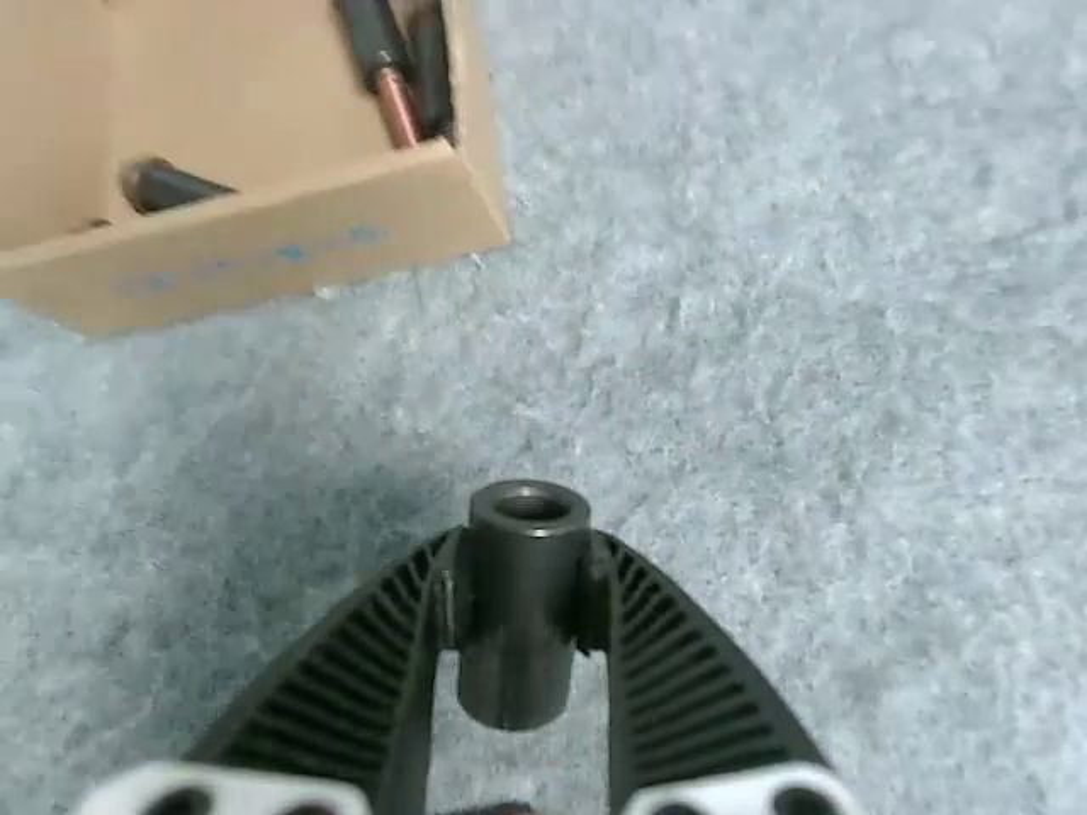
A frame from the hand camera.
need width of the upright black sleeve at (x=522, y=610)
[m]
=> 0.023
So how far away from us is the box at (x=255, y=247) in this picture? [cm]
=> 22.0
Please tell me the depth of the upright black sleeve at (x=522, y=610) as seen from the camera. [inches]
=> 4.8
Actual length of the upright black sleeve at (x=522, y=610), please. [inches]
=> 1.7
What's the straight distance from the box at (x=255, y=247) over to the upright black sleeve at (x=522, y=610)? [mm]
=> 150
